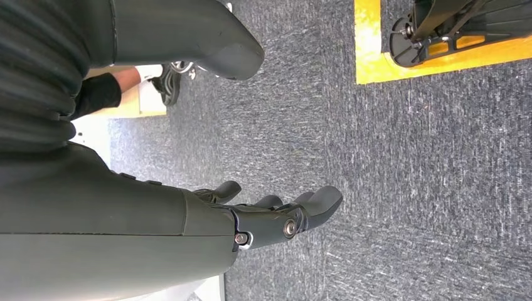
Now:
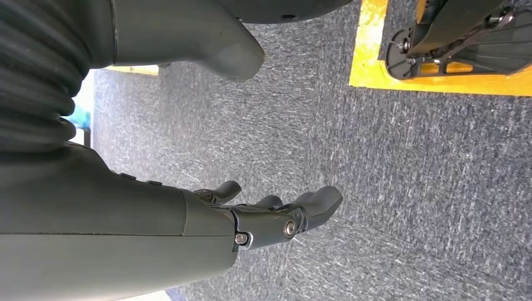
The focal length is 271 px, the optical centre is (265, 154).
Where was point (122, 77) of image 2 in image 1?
[132, 123]
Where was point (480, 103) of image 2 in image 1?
[502, 72]
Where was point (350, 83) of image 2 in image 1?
[357, 82]
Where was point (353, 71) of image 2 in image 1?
[358, 69]
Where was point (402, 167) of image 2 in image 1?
[430, 156]
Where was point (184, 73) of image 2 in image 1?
[191, 107]
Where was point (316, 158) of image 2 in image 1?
[336, 164]
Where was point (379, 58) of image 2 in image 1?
[382, 51]
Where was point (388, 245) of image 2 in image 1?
[433, 243]
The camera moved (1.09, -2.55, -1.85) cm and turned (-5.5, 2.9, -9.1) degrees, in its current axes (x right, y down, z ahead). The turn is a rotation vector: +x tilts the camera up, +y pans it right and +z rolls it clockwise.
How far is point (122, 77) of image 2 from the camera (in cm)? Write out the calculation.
Match in image 1: (132, 123)
Lens distortion: small
Corrected for the turn = (132, 123) rotated by (5.5, -2.9, 9.1) degrees = (121, 72)
Shift in y = 72 - 77 = -5 px, too small to triangulate
Depth ≈ 209.4 cm
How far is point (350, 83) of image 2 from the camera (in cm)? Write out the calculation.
Match in image 1: (357, 82)
Lens distortion: small
Corrected for the turn = (357, 82) rotated by (5.5, -2.9, 9.1) degrees = (357, 70)
Shift in y = 70 - 83 = -13 px
Pixels from centre = 70 - 154 = -84 px
Depth = (focal length × move down - pixels from centre × move ahead) / shift = (271 × (-2.55) - (-84) × (-1.85)) / (-13) = (-691.05 - 155.4) / (-13) = -846.45 / (-13) = 65.1 cm
